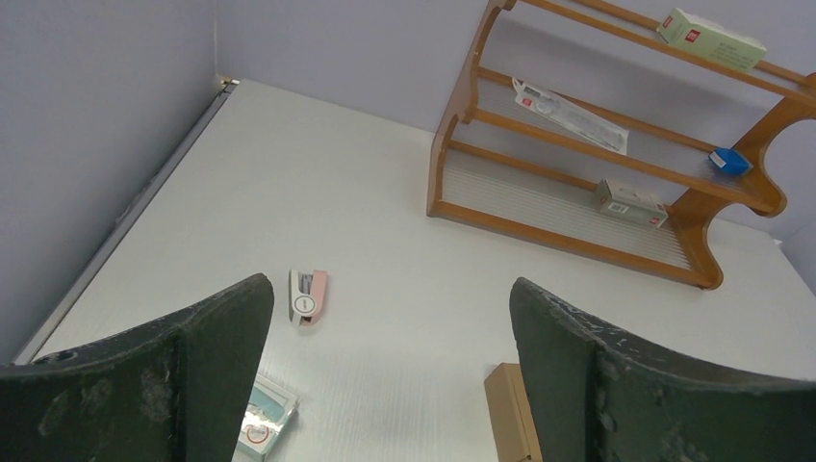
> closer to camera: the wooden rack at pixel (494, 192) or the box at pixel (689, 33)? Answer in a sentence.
Of the wooden rack at pixel (494, 192) and the box at pixel (689, 33), the one in front from the camera's view is the box.
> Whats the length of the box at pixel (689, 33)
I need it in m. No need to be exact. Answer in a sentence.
The estimated length of the box at pixel (689, 33) is 0.12 m.
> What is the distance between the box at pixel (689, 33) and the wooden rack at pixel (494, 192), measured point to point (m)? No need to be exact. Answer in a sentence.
From the box at pixel (689, 33) to the wooden rack at pixel (494, 192) it is 0.33 m.
